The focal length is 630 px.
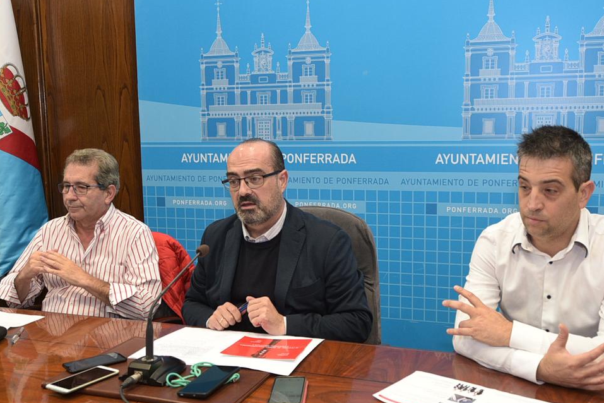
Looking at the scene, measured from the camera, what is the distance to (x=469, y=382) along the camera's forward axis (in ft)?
4.50

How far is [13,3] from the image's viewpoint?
147 inches

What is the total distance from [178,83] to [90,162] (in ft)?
3.52

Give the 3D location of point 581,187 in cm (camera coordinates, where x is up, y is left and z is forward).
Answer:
(4, -77, 171)

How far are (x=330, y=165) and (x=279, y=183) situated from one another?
1.11 meters

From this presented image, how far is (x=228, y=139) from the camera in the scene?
340 cm

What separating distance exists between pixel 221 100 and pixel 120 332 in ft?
5.99

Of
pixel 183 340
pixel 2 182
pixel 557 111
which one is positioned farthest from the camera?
pixel 2 182

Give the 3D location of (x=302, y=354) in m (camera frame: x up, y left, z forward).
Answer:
(-0.38, 0.00, 1.55)

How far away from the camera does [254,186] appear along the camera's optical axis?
2.12 meters

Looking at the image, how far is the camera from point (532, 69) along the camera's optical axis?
2.89 meters

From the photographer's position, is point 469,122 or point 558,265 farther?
point 469,122

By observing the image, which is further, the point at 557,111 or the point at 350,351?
the point at 557,111

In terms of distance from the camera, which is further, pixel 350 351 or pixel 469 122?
pixel 469 122

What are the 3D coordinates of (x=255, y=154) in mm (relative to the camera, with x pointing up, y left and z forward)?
(161, 158, 2155)

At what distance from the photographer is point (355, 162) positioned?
321 cm

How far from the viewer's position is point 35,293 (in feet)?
8.32

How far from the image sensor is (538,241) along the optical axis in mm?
1749

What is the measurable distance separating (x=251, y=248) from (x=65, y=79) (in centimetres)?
210

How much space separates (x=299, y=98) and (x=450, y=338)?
1444 mm

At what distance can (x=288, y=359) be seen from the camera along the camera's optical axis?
1516mm

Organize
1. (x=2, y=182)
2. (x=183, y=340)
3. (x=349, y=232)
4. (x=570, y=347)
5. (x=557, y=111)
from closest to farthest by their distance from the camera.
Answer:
1. (x=570, y=347)
2. (x=183, y=340)
3. (x=349, y=232)
4. (x=557, y=111)
5. (x=2, y=182)

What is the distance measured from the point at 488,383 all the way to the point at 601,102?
191cm
